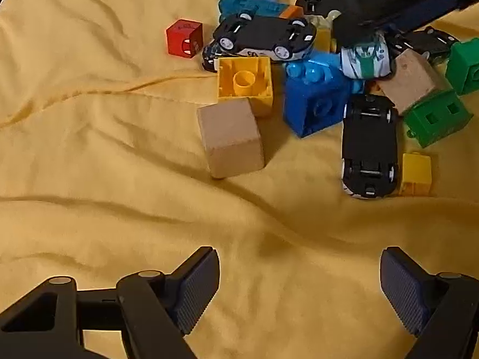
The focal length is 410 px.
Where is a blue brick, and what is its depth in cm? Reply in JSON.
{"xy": [318, 101], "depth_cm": 23.0}
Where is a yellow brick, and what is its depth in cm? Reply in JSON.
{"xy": [244, 82], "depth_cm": 23.4}
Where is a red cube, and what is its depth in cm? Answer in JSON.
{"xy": [184, 37], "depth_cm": 27.0}
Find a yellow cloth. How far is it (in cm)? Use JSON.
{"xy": [54, 102], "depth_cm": 24.9}
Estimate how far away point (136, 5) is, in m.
0.322
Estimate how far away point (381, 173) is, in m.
0.210
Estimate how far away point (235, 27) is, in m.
0.253
